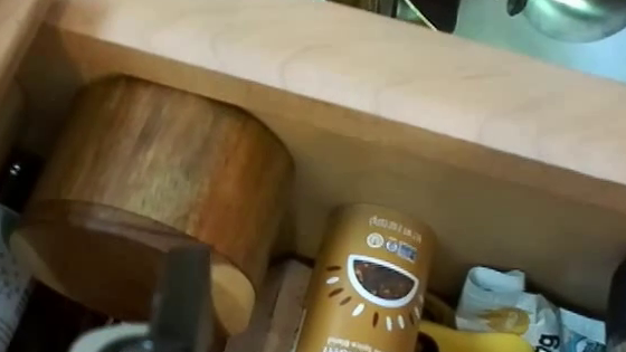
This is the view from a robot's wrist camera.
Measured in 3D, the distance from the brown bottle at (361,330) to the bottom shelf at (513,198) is 7.6 cm.
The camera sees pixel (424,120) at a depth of 27.9 cm.
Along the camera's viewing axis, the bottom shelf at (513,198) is 30.9 cm out.
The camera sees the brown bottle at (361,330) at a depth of 31.3 cm.
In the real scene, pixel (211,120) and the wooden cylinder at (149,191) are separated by 3.7 cm, point to point.
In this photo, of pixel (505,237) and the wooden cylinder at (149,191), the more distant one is pixel (505,237).
